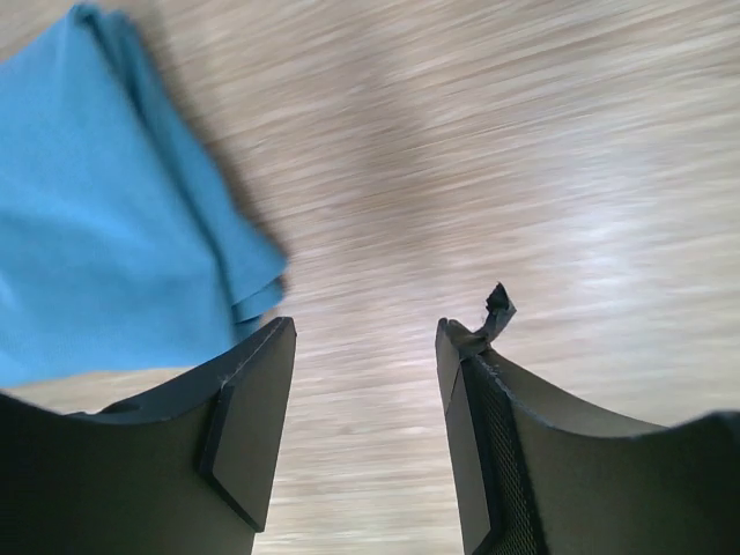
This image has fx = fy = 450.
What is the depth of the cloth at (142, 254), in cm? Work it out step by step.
Actual size ~ 14.9 cm
Edge pixels: (142, 47), (142, 367)
Size in pixels = 367 - 47 = 320 px
Depth = focal length * actual size / size in pixels = 450 * 14.9 / 320 = 21.0 cm
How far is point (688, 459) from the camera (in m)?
0.04
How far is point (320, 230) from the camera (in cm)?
22.7
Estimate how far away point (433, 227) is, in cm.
21.6
